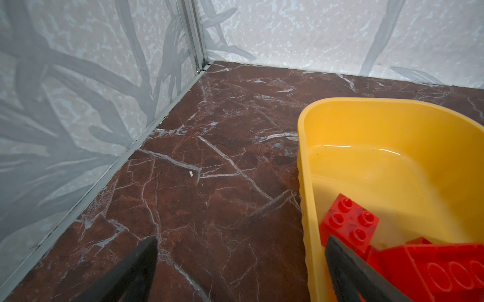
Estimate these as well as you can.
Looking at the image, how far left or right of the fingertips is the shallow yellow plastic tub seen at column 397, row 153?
7.7 inches to the right
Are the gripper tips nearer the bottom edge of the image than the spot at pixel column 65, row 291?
no
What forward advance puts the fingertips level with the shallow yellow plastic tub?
about 4.7 inches
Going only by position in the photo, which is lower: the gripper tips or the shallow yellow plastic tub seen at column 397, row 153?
the gripper tips
